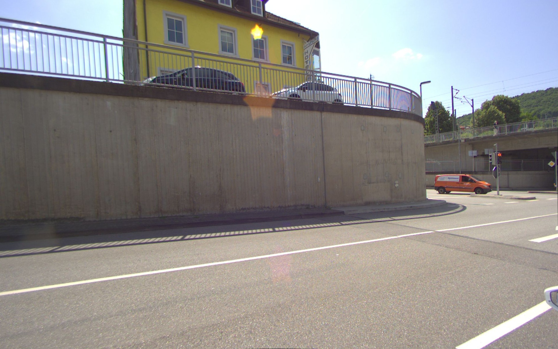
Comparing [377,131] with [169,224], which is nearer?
[169,224]

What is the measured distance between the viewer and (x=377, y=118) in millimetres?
13786

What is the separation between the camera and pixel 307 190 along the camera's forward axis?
1155cm

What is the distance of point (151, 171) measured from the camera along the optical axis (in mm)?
8586

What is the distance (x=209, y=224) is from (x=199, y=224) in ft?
0.88

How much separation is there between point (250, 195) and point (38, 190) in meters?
5.89

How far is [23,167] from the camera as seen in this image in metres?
7.10

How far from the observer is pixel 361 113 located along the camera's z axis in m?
13.3

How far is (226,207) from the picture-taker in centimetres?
982

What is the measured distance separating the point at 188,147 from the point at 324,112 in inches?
231

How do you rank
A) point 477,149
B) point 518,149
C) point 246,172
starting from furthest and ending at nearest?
point 518,149 > point 477,149 > point 246,172

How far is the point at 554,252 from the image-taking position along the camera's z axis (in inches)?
225

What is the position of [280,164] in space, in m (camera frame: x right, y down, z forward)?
(-0.03, -0.44, 10.90)

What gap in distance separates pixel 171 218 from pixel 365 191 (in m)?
8.72

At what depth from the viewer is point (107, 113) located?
801cm

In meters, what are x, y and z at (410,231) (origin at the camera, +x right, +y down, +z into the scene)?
(3.37, 1.38, 7.44)

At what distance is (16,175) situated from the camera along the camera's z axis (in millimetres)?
7025

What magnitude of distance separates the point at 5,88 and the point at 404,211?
12808 millimetres

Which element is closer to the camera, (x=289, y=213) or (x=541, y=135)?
(x=289, y=213)

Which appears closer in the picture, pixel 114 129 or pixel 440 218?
pixel 114 129

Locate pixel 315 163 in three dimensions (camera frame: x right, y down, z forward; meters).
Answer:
(1.43, -0.51, 11.76)

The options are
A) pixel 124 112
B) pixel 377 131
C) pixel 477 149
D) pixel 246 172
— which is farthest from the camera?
pixel 477 149

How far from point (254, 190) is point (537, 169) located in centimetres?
3994
